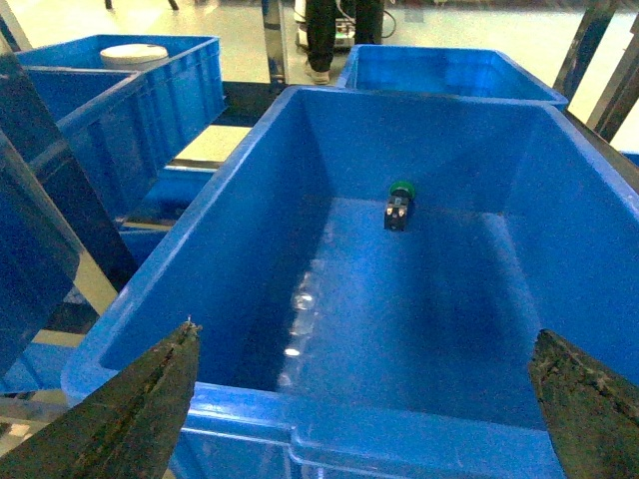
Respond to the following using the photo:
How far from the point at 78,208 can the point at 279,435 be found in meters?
0.244

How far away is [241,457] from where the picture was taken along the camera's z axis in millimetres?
190

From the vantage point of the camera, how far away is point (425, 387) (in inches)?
15.29

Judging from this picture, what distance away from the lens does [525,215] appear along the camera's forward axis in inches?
20.80

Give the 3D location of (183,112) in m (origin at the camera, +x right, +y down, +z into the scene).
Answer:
(-0.281, -0.267, 0.779)

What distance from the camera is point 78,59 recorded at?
91.5cm

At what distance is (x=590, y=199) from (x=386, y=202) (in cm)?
30.3

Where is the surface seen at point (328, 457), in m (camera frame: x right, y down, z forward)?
(0.001, 0.085, 0.162)

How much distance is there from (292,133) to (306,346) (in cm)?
28.0

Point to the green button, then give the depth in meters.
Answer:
(399, 204), 0.571 meters

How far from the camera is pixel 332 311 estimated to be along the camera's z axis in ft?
1.518

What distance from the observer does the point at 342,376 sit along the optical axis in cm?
39.7

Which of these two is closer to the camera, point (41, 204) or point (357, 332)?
point (41, 204)

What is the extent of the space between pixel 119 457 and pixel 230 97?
1.031 meters

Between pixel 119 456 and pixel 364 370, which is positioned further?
pixel 364 370

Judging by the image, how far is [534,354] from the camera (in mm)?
100

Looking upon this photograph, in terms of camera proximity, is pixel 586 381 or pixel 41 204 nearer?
pixel 586 381

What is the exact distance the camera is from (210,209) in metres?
0.306
